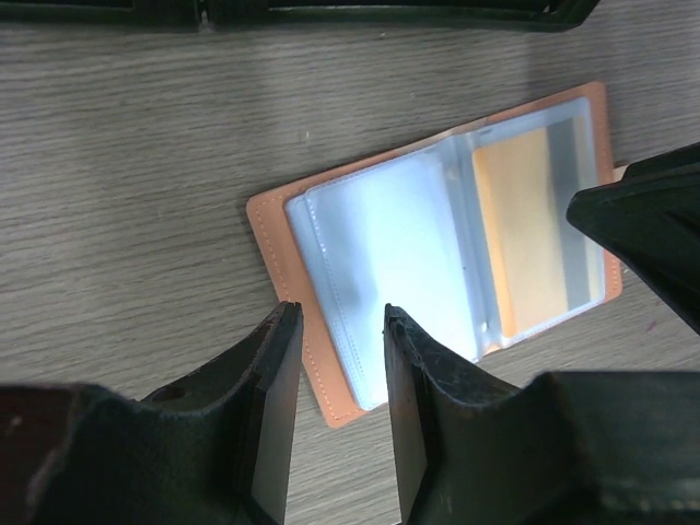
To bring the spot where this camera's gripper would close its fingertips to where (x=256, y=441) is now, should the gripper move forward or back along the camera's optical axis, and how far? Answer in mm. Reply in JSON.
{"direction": "back", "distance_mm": 76}

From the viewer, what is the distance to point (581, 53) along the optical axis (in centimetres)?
17.8

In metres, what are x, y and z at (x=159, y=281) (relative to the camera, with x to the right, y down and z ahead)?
(-0.068, 0.006, 0.152)

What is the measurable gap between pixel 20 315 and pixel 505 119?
0.192 m

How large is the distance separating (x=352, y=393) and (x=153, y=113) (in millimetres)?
129

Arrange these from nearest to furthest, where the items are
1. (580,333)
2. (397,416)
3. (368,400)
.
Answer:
(397,416) < (368,400) < (580,333)

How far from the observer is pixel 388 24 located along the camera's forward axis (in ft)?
0.501

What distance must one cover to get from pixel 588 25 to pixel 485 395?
0.176 meters

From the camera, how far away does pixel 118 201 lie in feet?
0.466

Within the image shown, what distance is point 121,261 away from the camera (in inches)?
5.79

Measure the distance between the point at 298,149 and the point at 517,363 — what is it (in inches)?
5.85

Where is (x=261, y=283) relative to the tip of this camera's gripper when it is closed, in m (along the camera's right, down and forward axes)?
(-0.031, -0.011, 0.014)

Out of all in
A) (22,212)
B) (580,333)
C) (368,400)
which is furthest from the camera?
(580,333)

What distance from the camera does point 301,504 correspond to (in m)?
0.196

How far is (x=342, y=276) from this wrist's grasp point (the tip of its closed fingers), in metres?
0.022

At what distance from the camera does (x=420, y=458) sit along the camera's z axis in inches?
3.01

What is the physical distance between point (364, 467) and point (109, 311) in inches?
5.17

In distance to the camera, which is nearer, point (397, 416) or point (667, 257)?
point (397, 416)

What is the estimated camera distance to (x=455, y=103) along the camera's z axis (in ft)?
0.550

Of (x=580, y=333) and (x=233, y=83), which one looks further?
(x=580, y=333)

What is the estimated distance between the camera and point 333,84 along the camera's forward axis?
0.500 ft

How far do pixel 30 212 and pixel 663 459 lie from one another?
0.166 metres

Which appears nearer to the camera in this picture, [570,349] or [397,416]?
[397,416]

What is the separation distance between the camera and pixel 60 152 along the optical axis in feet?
0.439

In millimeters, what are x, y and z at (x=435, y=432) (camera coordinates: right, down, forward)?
(13, 26, 65)

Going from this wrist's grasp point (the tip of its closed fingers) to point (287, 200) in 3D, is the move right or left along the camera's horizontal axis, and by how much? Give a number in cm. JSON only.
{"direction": "left", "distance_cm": 2.0}

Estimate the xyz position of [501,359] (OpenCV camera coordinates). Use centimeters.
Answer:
(7.4, 4.6, 20.9)
